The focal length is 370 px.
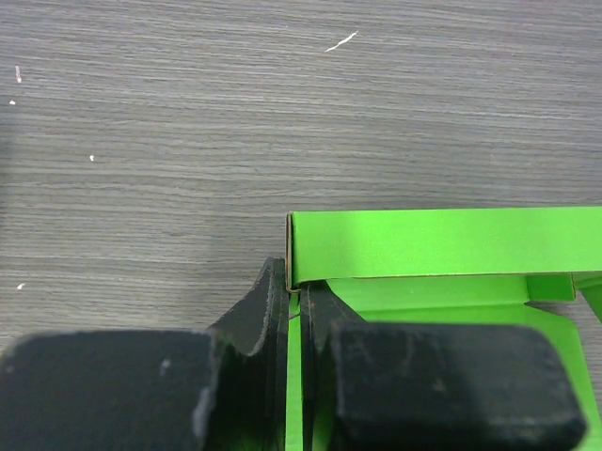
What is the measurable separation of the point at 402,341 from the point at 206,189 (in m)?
0.175

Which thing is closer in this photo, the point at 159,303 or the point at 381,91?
the point at 159,303

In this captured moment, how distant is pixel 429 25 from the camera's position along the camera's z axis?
9.08 inches

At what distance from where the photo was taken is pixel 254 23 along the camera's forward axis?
221 millimetres

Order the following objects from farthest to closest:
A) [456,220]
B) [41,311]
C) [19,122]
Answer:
[19,122] > [41,311] > [456,220]

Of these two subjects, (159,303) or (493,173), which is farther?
(493,173)

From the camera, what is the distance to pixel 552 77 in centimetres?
22.8

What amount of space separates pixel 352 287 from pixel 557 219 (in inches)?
3.50

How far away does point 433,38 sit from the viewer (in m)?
0.228

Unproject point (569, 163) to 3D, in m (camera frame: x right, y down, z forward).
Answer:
(0.157, -0.038, 0.215)

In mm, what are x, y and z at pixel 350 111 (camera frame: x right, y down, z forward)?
(28, -67, 212)

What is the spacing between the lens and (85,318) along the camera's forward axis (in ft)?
0.577

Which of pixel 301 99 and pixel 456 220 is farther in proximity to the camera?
pixel 301 99

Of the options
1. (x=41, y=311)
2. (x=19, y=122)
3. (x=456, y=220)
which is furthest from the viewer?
(x=19, y=122)

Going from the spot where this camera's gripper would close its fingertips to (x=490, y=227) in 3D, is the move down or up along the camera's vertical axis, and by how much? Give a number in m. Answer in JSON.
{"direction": "up", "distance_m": 0.018}

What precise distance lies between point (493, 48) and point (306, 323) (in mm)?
231

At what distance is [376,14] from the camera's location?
0.230 meters

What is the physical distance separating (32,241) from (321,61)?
0.604 feet

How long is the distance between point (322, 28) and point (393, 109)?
0.221 feet

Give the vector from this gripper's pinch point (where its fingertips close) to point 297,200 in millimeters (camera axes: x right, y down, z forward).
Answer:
(1, -33, 48)

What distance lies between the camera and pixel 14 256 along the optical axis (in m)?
0.180

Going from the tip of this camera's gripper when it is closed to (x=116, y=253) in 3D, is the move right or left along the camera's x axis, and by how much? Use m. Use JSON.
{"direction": "left", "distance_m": 0.090}

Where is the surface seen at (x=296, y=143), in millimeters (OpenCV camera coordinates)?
(-3, -47, 205)

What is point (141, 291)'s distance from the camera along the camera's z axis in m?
0.181

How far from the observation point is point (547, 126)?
0.220 meters

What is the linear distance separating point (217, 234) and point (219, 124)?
0.062 meters

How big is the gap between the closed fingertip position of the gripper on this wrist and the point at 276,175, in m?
0.069
